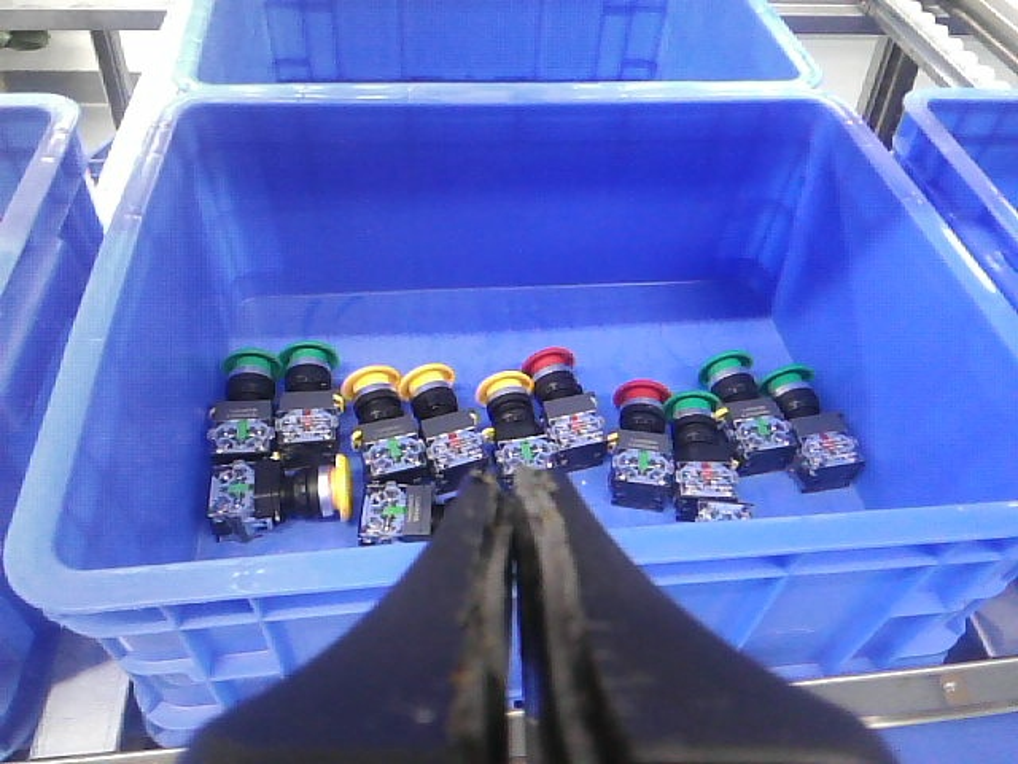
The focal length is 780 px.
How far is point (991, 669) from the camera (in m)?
0.407
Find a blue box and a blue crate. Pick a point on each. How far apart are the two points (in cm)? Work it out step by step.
Blue box: pixel (242, 40), depth: about 62.2 cm
Blue crate: pixel (652, 234), depth: about 57.5 cm
Offset across the image: about 35.3 cm
Depth offset = 62.2 - 57.5 = 4.7 cm
Straight-line distance = sqrt(offset across the image^2 + depth offset^2) = sqrt(35.3^2 + 4.7^2) = 35.6 cm
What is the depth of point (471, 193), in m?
0.526
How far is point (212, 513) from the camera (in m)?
0.419
